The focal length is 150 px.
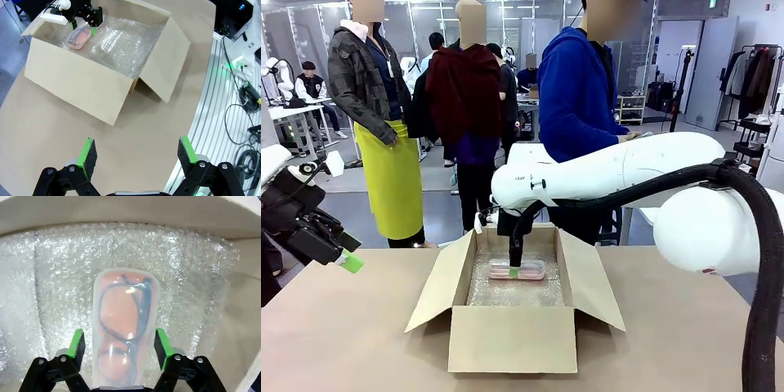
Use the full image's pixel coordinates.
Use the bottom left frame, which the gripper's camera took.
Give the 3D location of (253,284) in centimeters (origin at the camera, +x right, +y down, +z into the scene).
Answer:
(10.5, -1.1, 9.5)

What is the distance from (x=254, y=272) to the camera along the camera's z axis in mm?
94

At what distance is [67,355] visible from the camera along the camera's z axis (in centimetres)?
9.7

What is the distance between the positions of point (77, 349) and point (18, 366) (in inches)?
7.34

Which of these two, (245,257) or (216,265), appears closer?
(245,257)

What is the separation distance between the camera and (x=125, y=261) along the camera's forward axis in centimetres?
13.7

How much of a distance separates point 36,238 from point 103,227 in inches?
2.95

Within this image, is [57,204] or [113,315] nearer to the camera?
[57,204]

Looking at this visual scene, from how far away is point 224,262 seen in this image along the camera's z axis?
131 millimetres

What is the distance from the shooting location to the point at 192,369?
87 mm

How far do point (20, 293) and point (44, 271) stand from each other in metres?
0.051

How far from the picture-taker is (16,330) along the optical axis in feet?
0.552

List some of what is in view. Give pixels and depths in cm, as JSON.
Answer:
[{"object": "pink case", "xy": [121, 330], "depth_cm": 15.0}]

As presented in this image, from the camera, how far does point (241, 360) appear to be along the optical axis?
0.098 metres

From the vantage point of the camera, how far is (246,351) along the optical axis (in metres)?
0.094

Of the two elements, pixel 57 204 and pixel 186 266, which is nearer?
pixel 57 204

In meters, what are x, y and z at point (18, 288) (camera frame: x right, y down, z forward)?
(-0.143, -0.011, 0.150)
